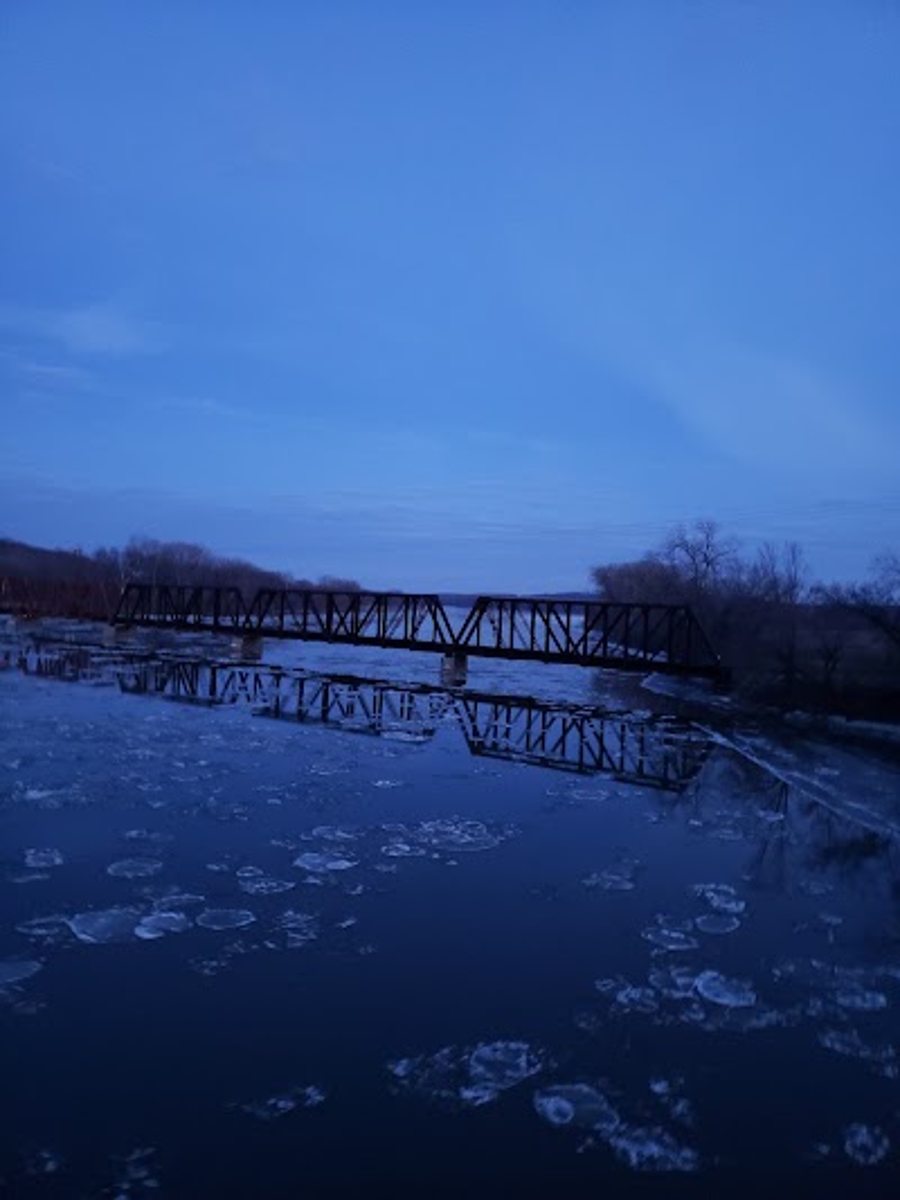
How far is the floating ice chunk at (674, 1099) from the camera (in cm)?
518.4
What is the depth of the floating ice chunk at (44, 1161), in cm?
440.2
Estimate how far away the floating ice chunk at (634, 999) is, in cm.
652.7
